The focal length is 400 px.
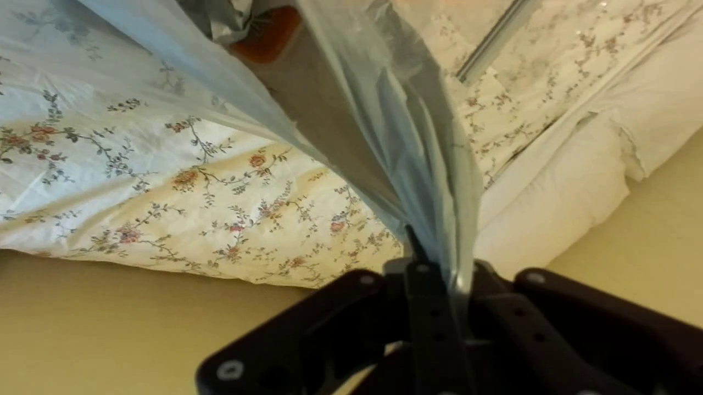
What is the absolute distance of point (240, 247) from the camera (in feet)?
2.35

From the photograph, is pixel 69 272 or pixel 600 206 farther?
pixel 600 206

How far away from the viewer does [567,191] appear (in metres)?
1.20

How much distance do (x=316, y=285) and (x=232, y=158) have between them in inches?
17.79

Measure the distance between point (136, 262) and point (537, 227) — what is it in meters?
1.06

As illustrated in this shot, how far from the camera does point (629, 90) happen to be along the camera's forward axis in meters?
1.03

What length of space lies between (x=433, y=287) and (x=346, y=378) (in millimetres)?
36

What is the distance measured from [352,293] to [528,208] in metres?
1.16

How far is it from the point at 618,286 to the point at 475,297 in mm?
1475

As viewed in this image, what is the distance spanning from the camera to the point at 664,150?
4.049ft

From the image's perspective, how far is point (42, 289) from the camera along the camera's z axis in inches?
25.51

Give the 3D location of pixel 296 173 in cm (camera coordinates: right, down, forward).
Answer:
(-9.6, -4.5, 66.8)

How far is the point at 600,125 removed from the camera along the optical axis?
1.09m

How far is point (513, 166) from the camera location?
98.6 cm

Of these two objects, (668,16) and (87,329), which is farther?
(668,16)

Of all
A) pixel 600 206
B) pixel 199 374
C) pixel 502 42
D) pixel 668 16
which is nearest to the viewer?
pixel 199 374

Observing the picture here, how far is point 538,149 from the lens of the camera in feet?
3.23

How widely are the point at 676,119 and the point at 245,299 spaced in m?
1.27

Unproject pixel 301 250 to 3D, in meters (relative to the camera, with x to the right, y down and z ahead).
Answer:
(-0.108, 0.103, 0.815)

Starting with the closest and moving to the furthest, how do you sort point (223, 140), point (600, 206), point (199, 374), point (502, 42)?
1. point (199, 374)
2. point (502, 42)
3. point (223, 140)
4. point (600, 206)

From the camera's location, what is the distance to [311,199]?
73.6cm

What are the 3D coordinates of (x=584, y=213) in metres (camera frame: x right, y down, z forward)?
(0.743, 0.044, 1.309)
